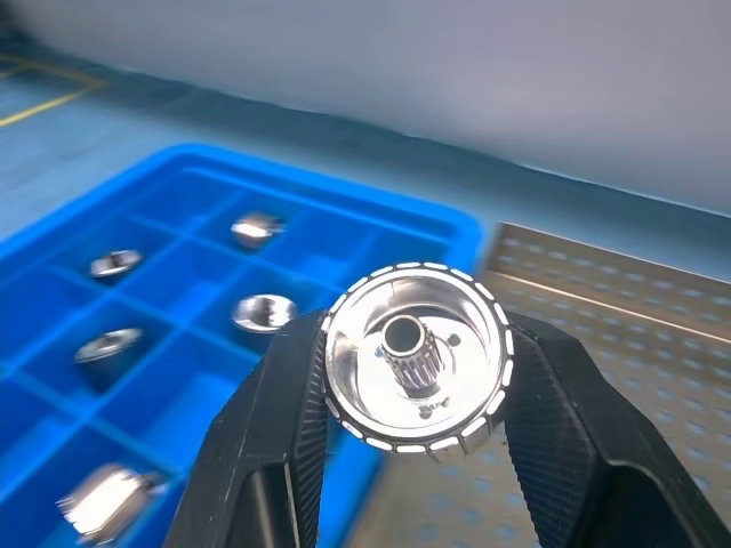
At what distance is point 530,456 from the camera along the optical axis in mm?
78

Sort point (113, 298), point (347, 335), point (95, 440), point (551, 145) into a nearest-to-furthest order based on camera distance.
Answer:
point (347, 335), point (95, 440), point (113, 298), point (551, 145)

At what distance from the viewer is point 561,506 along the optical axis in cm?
6.6

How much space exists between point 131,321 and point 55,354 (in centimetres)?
3.8

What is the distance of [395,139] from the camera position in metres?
0.49

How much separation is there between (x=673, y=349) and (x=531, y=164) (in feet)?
0.76

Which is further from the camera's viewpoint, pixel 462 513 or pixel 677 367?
pixel 677 367

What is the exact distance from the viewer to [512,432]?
0.09 metres

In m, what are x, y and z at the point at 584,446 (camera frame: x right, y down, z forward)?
(0.031, 0.024, 0.061)

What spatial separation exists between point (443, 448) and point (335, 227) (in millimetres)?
231

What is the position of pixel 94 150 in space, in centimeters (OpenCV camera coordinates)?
(-27.9, -12.9, 47.7)

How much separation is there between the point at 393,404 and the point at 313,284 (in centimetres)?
16.9

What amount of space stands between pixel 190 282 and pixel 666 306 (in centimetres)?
30.5

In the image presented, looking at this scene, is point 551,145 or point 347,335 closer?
point 347,335

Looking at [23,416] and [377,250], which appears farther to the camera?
[377,250]

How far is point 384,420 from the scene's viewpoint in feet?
0.28

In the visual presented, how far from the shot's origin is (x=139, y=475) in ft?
0.59

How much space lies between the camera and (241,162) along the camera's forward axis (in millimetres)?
318

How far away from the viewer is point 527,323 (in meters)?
0.09

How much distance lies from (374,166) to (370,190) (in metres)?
0.17

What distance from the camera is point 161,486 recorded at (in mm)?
177

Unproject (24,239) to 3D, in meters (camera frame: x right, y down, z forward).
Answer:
(-0.186, -0.018, 0.251)

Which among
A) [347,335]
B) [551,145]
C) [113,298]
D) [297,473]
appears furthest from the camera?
[551,145]
